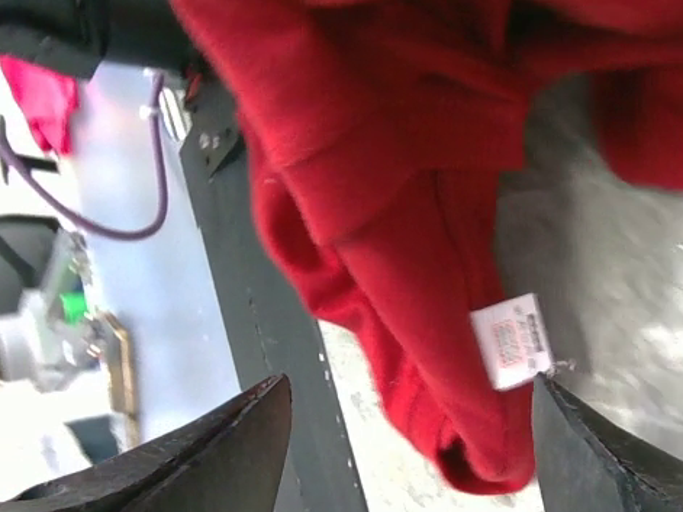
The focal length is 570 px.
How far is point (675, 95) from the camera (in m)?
0.156
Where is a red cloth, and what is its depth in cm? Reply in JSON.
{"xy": [383, 89], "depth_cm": 14.1}
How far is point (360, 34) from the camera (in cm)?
13.3
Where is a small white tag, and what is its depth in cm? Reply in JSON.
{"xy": [509, 328], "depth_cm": 18.4}
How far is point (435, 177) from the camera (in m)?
0.165
